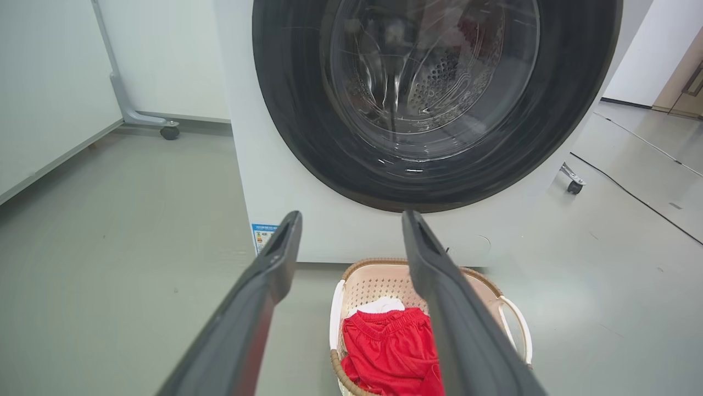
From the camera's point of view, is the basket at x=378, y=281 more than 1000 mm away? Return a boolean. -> False
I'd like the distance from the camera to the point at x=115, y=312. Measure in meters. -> 0.51 m from the camera.
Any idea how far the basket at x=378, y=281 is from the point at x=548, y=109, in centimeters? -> Best guess: 41 cm.
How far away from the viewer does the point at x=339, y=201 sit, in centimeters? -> 53 cm or so.
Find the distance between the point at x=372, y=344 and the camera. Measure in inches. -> The point at x=372, y=344 sits about 18 in away.
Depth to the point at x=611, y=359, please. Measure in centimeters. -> It's about 60 cm away.
